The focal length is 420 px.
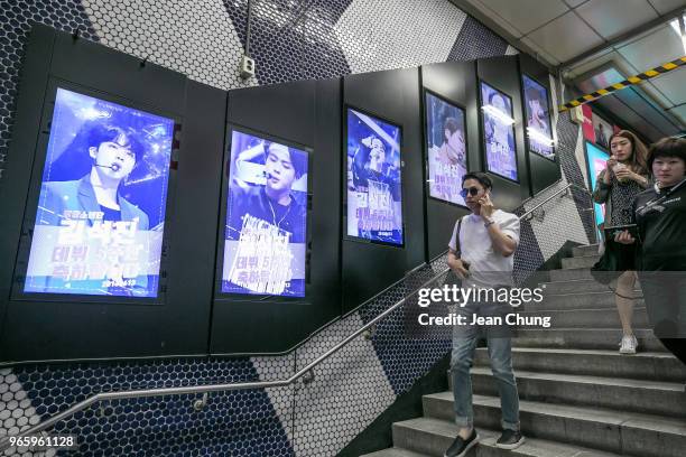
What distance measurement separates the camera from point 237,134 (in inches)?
104

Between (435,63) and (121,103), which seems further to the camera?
(435,63)

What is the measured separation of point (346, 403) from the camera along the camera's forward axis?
2834 millimetres

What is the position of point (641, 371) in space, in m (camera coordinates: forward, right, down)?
(2.46, 1.74, 0.83)

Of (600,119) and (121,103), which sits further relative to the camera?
(600,119)

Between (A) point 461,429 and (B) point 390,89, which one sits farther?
(B) point 390,89

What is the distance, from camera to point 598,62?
243 inches

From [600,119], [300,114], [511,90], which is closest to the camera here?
[300,114]

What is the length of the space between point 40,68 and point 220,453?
2.16 meters

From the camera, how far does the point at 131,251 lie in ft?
7.18

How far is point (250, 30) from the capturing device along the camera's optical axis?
291 centimetres

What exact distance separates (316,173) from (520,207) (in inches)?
114

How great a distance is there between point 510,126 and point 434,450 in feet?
12.6

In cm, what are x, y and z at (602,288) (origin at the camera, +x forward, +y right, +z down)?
(376, 232, 54)

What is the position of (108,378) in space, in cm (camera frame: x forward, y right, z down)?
(204, -114, 72)

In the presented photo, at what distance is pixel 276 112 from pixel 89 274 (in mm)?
1506

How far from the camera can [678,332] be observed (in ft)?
5.72

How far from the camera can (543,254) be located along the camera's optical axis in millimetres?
4891

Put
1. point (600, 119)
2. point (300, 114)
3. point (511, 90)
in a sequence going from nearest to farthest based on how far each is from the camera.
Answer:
point (300, 114), point (511, 90), point (600, 119)

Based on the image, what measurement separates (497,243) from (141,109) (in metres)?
2.07

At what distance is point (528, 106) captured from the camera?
215 inches

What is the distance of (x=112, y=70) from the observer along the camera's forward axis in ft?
7.43

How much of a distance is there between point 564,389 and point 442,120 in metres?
2.55
